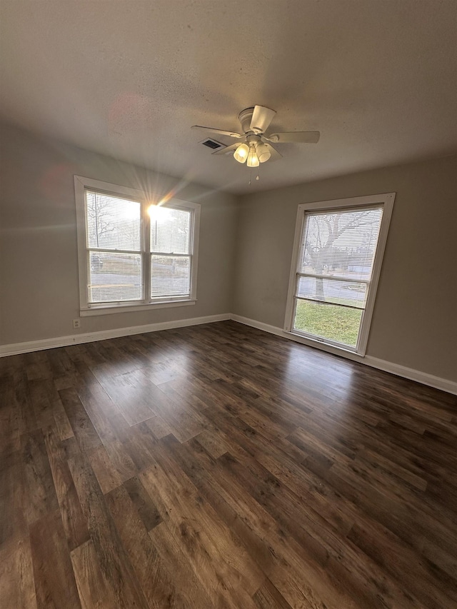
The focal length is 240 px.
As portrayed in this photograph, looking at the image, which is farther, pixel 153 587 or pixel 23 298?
pixel 23 298

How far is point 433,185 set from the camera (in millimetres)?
2752

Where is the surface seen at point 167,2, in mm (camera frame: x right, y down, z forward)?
(-313, -1547, 1224)

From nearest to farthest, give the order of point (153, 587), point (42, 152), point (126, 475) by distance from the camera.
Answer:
point (153, 587) < point (126, 475) < point (42, 152)

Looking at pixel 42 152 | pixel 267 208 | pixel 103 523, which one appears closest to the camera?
pixel 103 523

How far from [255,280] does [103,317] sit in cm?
283

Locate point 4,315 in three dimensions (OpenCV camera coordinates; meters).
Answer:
(-2.69, 0.13, 2.87)

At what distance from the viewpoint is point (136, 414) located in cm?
206

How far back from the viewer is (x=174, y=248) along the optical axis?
4.29 meters

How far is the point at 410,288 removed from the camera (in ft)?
9.77

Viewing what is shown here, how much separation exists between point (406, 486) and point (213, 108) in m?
3.19

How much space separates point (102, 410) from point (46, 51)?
266 centimetres

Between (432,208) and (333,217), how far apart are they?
3.91ft

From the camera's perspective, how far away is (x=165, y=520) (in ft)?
4.16

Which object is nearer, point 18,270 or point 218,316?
point 18,270

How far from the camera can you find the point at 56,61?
1.66 meters

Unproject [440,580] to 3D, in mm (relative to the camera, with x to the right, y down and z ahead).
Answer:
(973, 1270, 1098)

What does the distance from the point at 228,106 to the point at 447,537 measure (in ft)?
10.6

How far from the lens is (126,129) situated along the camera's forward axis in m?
2.50

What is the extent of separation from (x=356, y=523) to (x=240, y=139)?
10.1 ft

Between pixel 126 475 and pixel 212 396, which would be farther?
pixel 212 396

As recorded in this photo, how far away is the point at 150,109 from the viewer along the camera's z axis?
2.13m

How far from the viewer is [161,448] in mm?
1729
